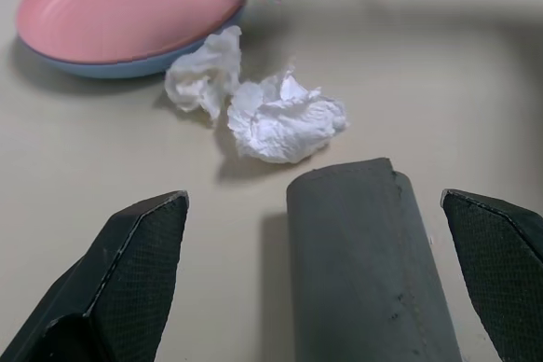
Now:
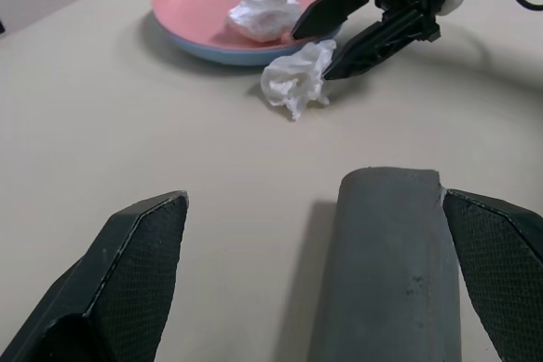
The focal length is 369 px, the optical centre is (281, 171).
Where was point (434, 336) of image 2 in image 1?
[434, 360]
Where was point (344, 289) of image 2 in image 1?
[319, 332]
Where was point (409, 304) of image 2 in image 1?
[397, 329]
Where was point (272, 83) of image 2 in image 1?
[179, 87]
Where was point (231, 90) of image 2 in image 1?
[135, 108]
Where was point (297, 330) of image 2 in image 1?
out of view
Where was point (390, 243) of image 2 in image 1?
[357, 258]
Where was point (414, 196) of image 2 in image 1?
[370, 193]
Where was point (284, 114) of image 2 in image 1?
[200, 120]
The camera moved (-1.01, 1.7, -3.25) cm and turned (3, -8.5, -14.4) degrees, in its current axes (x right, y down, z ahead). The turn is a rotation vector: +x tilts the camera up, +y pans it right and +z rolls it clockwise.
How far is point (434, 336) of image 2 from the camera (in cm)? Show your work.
In image 1: (434, 360)
Lens distortion: small
With the camera's turn undone = (434, 360) rotated by (-3, 8.5, 14.4) degrees = (447, 442)
Disparity in y = 442 - 336 = 106 px
Pixels from centre = 442 - 171 = 271 px
Depth = (focal length * move down - pixels from centre * move ahead) / disparity = (369 * 1.7 - 271 * (-3.25)) / 106 = (627.3 - (-880.75)) / 106 = 1508.05 / 106 = 14.2 cm
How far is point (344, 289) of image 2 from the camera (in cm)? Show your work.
In image 1: (319, 332)
Lens distortion: small
With the camera's turn undone = (319, 332) rotated by (-3, 8.5, 14.4) degrees = (331, 370)
Disparity in y = 370 - 289 = 81 px
Pixels from centre = 370 - 171 = 199 px
Depth = (focal length * move down - pixels from centre * move ahead) / disparity = (369 * 1.7 - 199 * (-3.25)) / 81 = (627.3 - (-646.75)) / 81 = 1274.05 / 81 = 15.7 cm
